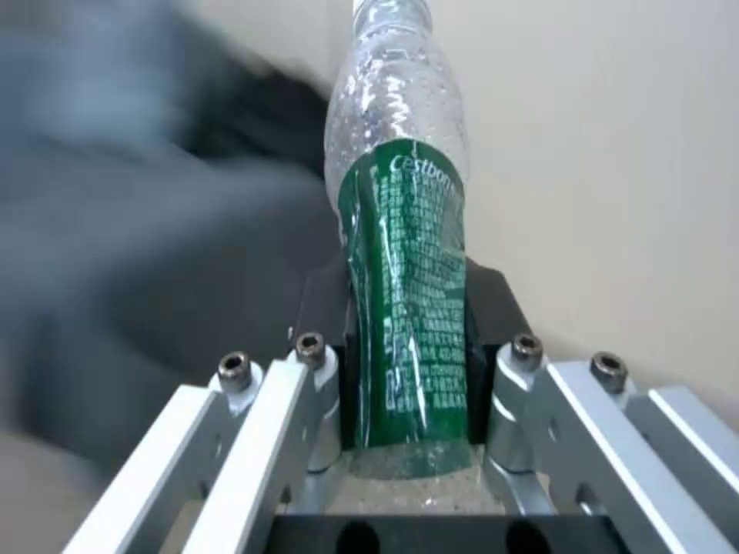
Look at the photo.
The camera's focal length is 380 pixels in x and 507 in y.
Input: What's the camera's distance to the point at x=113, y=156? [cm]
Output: 64.7
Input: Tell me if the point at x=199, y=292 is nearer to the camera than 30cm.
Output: no
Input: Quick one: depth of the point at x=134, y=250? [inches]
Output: 19.7
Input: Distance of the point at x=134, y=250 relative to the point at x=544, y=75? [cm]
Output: 70.9
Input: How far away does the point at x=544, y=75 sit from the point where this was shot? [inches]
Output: 27.1
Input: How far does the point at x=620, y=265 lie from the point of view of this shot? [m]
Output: 0.698
